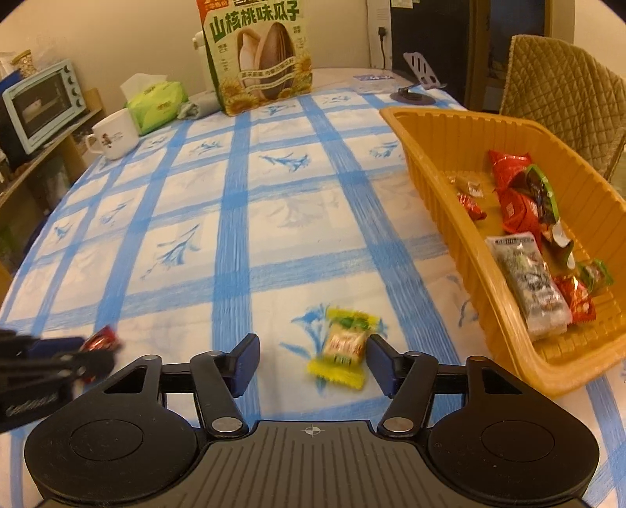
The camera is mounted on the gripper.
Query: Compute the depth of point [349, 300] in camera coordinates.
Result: 8 inches.
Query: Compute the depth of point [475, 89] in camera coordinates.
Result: 78 inches.
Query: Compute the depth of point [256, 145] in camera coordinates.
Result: 14 inches.
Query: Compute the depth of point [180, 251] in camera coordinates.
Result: 10 inches.
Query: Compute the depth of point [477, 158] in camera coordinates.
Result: 11 inches.
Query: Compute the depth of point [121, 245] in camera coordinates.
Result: 10 inches.
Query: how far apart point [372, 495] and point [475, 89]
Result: 117 inches.
